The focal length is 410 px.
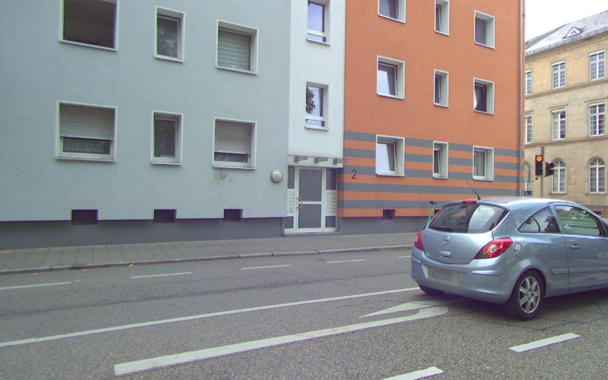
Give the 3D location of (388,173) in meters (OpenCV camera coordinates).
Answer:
(3.09, -0.58, 14.92)

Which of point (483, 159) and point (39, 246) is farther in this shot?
point (483, 159)

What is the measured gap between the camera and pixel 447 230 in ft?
17.2

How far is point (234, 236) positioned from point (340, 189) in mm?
3963

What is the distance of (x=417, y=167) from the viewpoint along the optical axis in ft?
51.0

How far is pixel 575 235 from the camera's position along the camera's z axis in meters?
5.36

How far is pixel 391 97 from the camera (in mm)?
14930

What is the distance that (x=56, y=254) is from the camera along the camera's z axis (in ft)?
29.9

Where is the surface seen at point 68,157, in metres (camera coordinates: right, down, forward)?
(-5.71, -0.77, 10.45)

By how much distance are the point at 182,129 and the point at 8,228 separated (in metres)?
4.54

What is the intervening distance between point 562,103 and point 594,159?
16.6ft

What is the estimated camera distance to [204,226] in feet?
39.7

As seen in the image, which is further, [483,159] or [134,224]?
[483,159]

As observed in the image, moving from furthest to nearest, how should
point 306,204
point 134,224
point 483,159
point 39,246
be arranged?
1. point 483,159
2. point 306,204
3. point 134,224
4. point 39,246

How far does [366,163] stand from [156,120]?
6905 mm

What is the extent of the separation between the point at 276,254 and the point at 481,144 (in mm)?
11499

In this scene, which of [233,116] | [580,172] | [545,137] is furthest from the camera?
[545,137]

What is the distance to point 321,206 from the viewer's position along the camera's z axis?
14167 mm

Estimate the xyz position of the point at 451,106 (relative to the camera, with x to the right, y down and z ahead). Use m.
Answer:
(5.97, -3.24, 16.35)

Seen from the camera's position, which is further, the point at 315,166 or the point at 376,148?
the point at 376,148

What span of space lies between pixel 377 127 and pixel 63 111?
9.47 metres

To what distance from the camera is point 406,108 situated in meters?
15.3

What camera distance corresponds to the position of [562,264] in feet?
16.9
